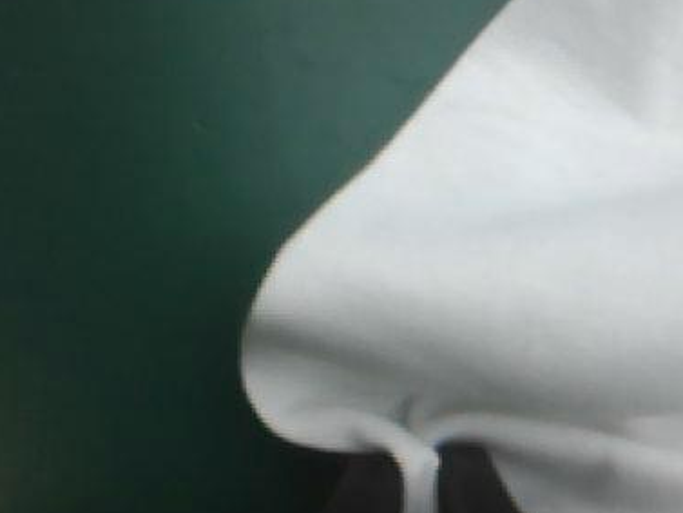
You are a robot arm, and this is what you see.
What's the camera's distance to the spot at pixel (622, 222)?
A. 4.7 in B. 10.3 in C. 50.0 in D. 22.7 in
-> A. 4.7 in
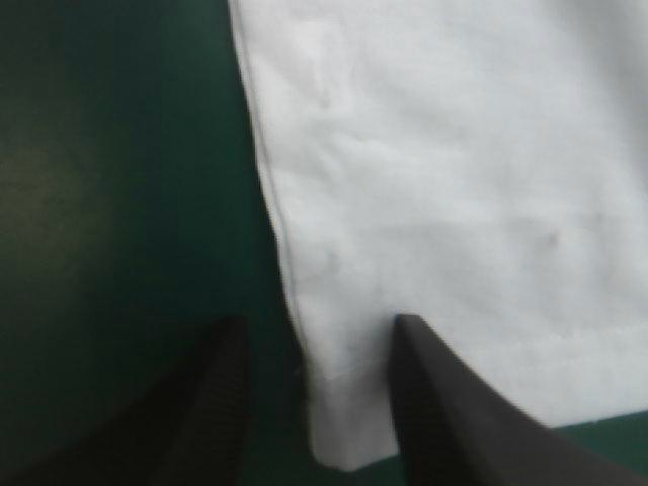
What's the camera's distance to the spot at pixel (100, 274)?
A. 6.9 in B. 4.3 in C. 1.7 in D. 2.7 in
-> B. 4.3 in
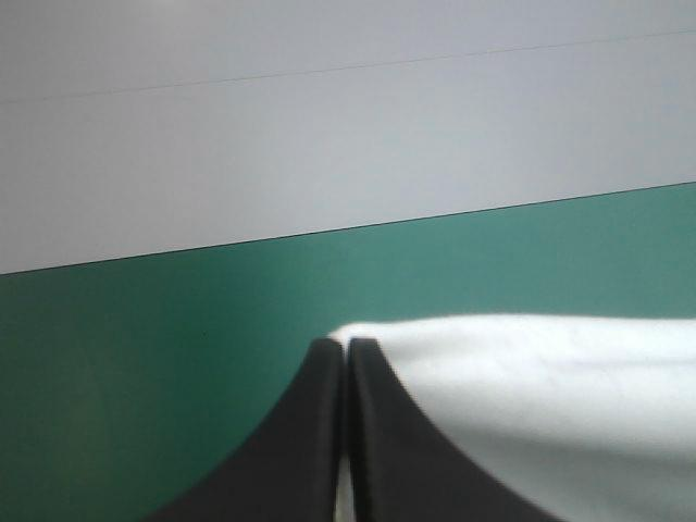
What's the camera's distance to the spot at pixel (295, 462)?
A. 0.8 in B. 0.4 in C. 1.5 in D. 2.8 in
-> D. 2.8 in
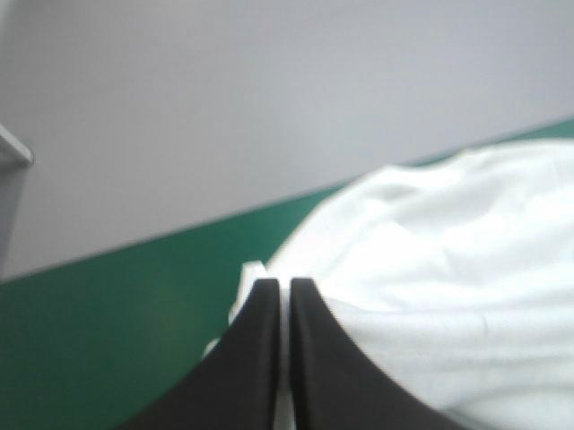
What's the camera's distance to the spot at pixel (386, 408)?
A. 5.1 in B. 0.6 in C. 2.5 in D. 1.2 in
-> C. 2.5 in
